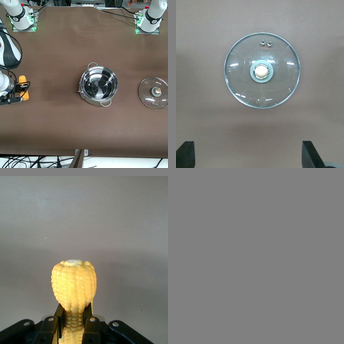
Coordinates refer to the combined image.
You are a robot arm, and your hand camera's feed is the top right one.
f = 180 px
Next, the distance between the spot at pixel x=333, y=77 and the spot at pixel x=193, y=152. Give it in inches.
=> 20.3 in
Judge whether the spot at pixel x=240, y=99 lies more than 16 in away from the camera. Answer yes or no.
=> yes
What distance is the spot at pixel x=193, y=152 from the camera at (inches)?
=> 6.1 in
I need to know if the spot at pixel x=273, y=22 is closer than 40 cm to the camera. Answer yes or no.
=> no
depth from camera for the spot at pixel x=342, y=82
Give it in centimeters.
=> 57.6 cm
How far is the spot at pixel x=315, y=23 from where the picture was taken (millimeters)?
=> 557 mm
